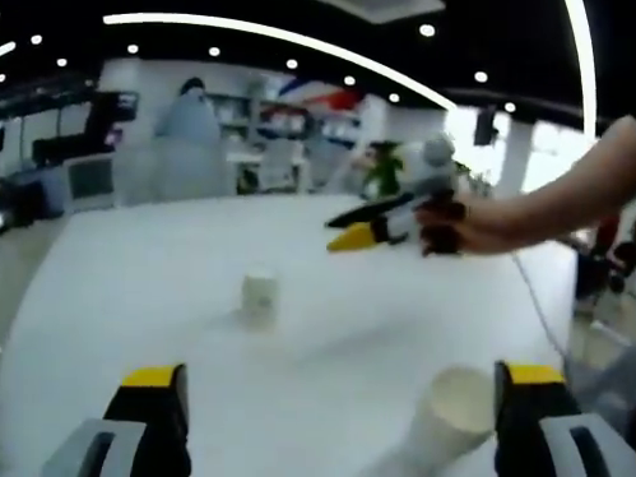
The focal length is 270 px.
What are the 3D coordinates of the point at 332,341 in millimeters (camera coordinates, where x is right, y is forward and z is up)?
(19, 365, -145)

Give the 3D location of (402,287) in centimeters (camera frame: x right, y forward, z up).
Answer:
(17.6, 54.3, -10.2)

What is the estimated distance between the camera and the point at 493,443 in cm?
19.3

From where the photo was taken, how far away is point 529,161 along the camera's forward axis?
12.383 ft

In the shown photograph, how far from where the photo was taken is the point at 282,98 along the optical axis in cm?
491.4

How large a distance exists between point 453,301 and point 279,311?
0.353 metres

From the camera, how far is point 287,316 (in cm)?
40.8

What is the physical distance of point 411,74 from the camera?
14.154 ft

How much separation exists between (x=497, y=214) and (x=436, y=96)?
5781 millimetres

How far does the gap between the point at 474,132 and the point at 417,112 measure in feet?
13.435

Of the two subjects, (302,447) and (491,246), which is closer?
(302,447)

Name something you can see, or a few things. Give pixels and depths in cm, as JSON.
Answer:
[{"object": "white table", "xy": [153, 268], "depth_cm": 47.6}, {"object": "white paper cup", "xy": [260, 297], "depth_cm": 35.7}]

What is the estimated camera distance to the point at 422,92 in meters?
4.619

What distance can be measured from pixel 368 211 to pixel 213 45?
5.194 metres

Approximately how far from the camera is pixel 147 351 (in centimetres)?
28.1

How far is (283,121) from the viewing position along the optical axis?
5054 mm

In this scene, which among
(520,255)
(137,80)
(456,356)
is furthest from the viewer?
(137,80)

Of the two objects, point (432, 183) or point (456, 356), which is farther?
point (456, 356)
